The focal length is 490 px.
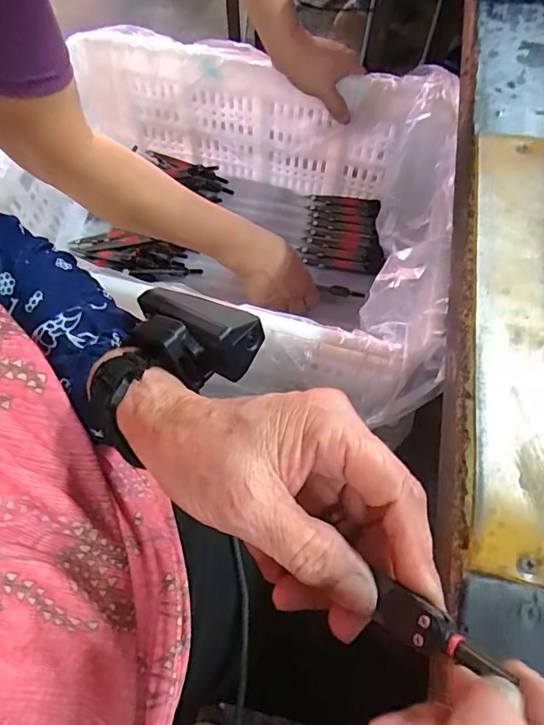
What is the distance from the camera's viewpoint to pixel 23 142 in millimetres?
383

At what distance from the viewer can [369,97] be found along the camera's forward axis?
549mm

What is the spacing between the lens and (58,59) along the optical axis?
348 millimetres

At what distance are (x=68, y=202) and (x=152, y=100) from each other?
0.589ft

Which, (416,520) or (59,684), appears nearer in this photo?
(416,520)

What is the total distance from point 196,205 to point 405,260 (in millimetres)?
215

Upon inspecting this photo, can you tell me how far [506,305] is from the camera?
0.941ft

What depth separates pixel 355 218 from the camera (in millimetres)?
680

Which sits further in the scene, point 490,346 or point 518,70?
point 518,70

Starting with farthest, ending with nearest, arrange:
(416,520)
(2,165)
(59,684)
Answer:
(2,165), (59,684), (416,520)

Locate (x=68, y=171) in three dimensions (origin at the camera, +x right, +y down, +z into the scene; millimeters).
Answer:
(-177, -166, 414)

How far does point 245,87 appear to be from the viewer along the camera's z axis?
0.581 metres

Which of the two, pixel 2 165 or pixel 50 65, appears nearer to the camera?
pixel 50 65

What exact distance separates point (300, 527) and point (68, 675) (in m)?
0.147

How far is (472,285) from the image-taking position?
0.981 ft

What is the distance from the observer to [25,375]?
23.6 centimetres

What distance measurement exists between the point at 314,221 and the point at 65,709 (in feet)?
1.960

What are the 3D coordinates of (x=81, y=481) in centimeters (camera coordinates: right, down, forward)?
(-9.8, 6.1, 25.0)

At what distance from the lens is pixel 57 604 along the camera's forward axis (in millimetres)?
221

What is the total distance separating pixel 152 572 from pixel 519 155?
36.5 centimetres

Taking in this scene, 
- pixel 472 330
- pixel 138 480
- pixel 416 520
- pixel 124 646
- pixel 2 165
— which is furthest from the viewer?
pixel 2 165

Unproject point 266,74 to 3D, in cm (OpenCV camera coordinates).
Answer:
(-0.7, -33.7, 56.3)

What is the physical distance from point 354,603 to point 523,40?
1.441ft
